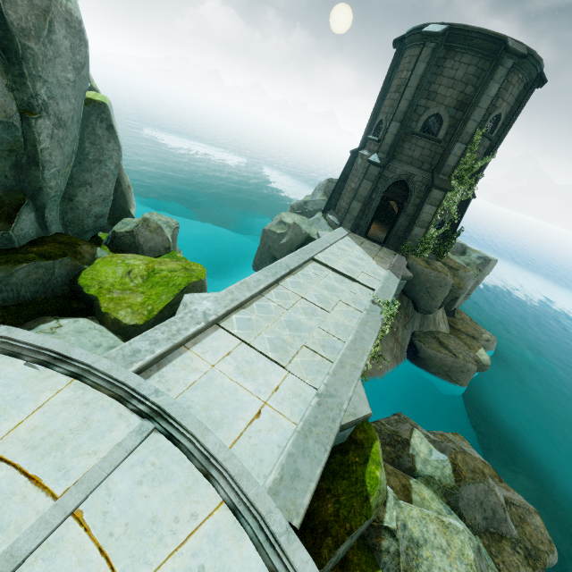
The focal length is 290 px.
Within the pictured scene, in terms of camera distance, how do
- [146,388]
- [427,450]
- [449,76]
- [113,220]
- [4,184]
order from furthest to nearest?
[449,76] > [113,220] > [427,450] > [4,184] > [146,388]

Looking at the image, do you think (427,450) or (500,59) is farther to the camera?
(500,59)

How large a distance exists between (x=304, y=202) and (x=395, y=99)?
9190 millimetres

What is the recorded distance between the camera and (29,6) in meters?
5.24

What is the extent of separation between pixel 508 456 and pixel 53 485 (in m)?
30.5

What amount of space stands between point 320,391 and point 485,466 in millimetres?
10374

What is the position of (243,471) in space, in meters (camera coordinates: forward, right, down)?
(4.13, -0.61, 2.68)

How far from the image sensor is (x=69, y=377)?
471 centimetres

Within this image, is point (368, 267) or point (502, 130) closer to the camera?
point (368, 267)

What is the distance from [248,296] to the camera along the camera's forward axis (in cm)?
795

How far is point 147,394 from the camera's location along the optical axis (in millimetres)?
4664

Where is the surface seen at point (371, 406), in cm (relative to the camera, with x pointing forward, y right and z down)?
(1338, 399, 562)

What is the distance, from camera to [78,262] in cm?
716

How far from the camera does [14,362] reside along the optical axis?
4.65 meters

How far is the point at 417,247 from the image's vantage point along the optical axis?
50.8ft

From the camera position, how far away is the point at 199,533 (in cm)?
357

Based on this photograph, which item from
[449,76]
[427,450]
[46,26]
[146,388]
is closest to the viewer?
[146,388]

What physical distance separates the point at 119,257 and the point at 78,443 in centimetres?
569

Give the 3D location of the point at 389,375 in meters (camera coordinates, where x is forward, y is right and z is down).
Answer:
(15.16, 5.47, 4.76)

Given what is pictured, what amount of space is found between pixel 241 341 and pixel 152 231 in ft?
19.0

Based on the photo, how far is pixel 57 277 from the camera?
22.5ft

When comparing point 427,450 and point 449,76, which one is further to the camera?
point 449,76

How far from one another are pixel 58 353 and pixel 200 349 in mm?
2411
